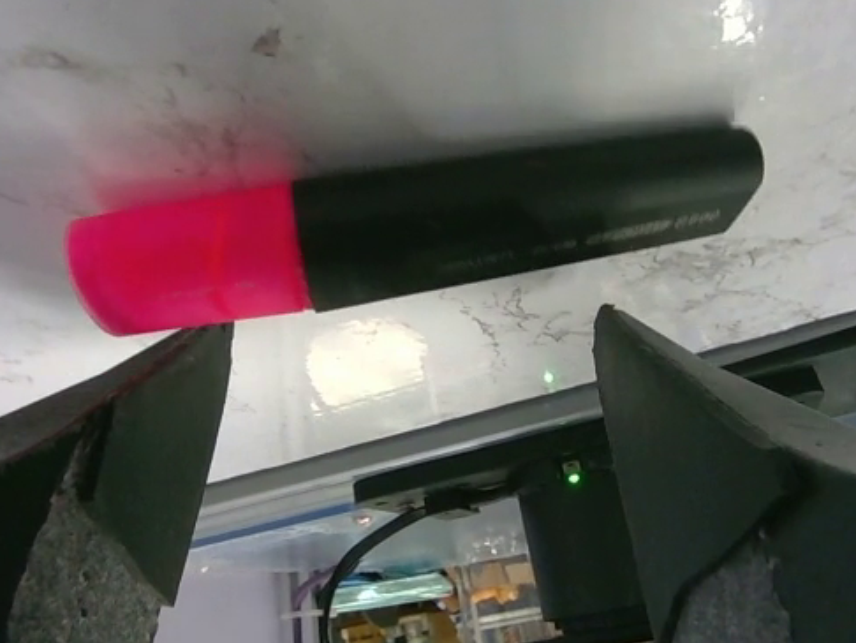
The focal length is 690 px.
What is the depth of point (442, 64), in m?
0.091
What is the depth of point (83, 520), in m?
0.084
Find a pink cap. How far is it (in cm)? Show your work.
Pixel: (214, 259)
Edge pixels: (74, 283), (298, 245)
Size in pixels = √((298 − 74)² + (283 − 245)²) = 227 px
True size ≈ 3.5 cm
Depth = focal length × true size / size in pixels = 690 × 3.5 / 227 = 10.6 cm
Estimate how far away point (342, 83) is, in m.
0.091
